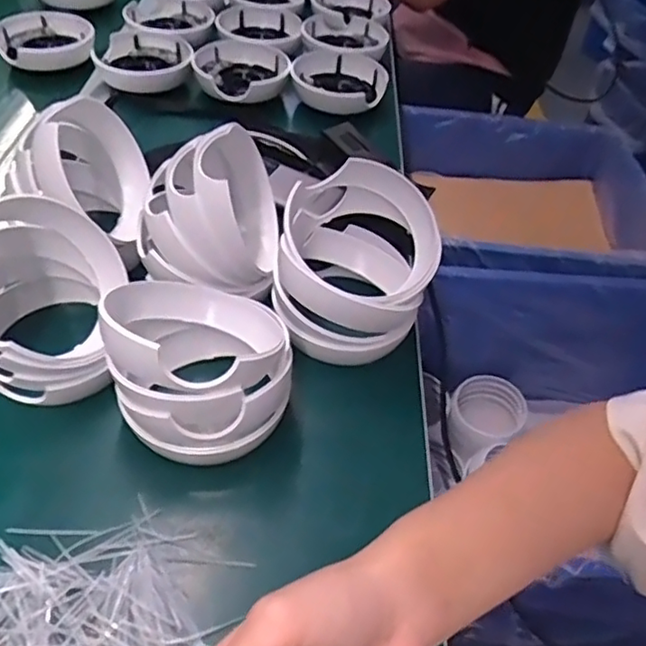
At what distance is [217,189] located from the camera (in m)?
0.427

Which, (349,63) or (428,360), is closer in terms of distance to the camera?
(349,63)

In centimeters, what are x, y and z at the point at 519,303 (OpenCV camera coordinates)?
(27.5, -2.8, 85.2)

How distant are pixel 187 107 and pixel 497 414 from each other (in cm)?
65.5

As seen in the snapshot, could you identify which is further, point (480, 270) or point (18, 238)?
point (480, 270)

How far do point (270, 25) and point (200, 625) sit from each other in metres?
0.796

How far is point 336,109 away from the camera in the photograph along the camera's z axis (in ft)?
2.386

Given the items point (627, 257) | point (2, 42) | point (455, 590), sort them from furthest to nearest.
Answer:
point (627, 257)
point (2, 42)
point (455, 590)

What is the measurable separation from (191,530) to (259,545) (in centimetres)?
4.4

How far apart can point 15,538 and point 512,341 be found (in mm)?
727

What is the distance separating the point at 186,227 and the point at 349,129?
215mm

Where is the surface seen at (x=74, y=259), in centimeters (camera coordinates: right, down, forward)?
(-19.1, -4.8, 46.6)

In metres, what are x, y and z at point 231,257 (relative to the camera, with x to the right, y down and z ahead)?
(-0.067, -0.048, 0.446)

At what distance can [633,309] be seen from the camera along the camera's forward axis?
0.879 meters

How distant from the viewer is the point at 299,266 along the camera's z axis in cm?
42.9

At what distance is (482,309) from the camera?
0.861m

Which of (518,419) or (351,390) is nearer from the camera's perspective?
(351,390)

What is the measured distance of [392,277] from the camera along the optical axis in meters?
0.516

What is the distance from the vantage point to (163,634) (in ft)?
1.091

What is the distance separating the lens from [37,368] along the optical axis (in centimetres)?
39.4

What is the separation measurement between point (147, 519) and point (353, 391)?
0.174 m

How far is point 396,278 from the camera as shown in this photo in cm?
51.5

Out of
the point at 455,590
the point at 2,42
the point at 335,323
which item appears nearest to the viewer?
the point at 455,590
